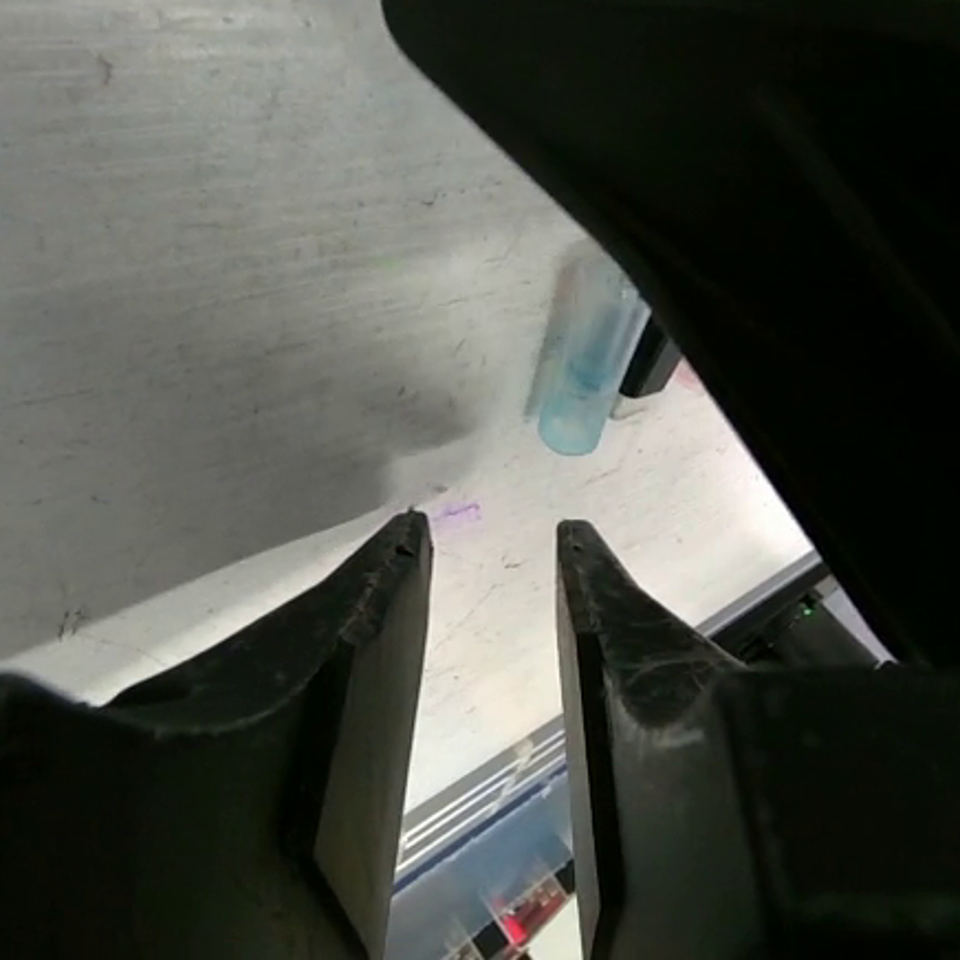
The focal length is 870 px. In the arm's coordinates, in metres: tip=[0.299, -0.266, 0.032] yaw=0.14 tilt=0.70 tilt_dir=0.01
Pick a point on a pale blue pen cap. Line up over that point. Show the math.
Pale blue pen cap: pixel (580, 371)
Spot straight below the gripper: (432, 471)
Offset right in the picture ≈ 0.029 m
Offset up in the picture ≈ 0.012 m
Picture right, in the arm's axes = (cos(yaw), sin(yaw)) = (cos(0.14), sin(0.14)) = (0.990, 0.140)
Picture up, in the arm's axes = (-sin(yaw), cos(yaw)) = (-0.140, 0.990)
Move = offset right × picture right + offset up × picture up = 0.029 × (0.990, 0.140) + 0.012 × (-0.140, 0.990) = (0.027, 0.016) m
New position = tip + move = (0.299, -0.266) + (0.027, 0.016) = (0.326, -0.250) m
Distance to move = √(0.027² + 0.016²) = 0.031 m
Lined up already (within 0.02 m)? 0.031 ≥ 0.02, so no
